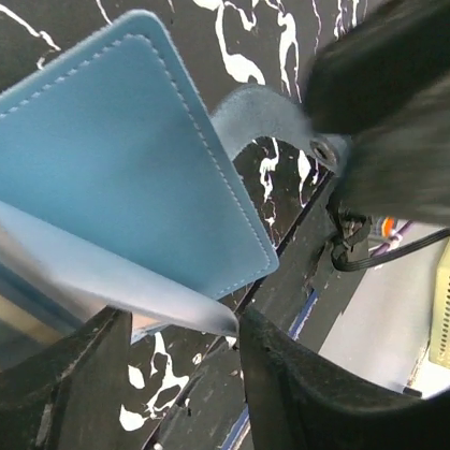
With respect to the fingers, the small blue folding card holder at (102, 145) is located on the left.
